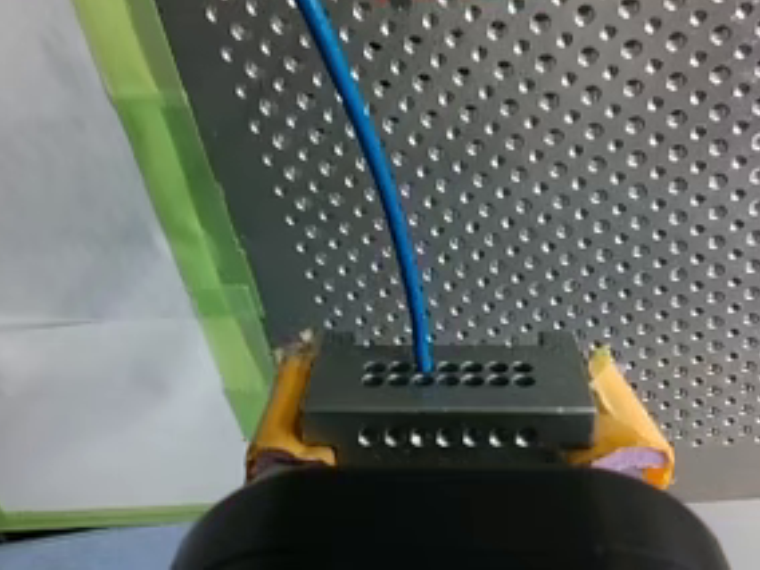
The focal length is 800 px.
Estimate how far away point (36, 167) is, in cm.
45.0
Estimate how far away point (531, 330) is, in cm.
49.5
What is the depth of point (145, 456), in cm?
60.8
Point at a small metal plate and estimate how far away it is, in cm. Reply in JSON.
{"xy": [501, 408], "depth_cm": 11.2}
